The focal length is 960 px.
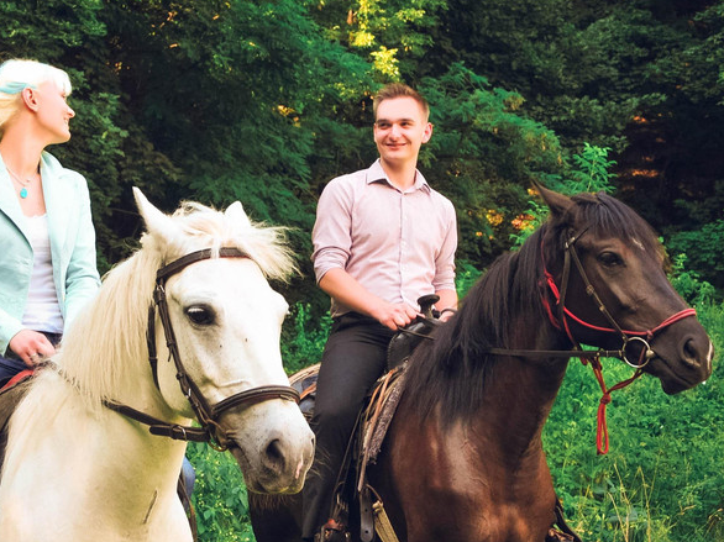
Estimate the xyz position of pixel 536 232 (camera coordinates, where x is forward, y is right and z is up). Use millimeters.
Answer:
(3726, 662, 147)

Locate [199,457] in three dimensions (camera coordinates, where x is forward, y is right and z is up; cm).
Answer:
(607, -103, -118)

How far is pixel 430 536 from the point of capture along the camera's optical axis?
3.71m

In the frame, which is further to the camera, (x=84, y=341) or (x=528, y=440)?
(x=528, y=440)

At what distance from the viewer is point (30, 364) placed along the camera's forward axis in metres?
3.02

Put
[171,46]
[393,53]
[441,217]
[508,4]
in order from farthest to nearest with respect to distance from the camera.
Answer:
[508,4]
[393,53]
[171,46]
[441,217]

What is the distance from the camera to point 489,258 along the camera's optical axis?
729 inches

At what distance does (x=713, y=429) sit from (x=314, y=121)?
8163 millimetres

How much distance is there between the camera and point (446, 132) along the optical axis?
1655 centimetres

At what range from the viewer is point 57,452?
2.69 m

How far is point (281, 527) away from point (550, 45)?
57.0 feet

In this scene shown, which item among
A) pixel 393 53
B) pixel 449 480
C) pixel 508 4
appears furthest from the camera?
pixel 508 4

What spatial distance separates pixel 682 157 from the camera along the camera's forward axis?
22050 mm

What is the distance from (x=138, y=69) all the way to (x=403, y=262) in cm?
984

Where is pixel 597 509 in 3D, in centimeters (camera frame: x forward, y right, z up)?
(651, 154, -157)

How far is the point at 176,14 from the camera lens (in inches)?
500

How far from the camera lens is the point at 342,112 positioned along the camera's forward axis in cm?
1711

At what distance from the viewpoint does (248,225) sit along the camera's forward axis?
2584 mm

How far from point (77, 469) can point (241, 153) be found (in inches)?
435

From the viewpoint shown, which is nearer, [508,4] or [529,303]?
[529,303]

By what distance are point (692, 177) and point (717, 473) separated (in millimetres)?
15378

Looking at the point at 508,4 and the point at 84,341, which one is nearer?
the point at 84,341

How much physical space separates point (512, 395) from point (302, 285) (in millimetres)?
10850
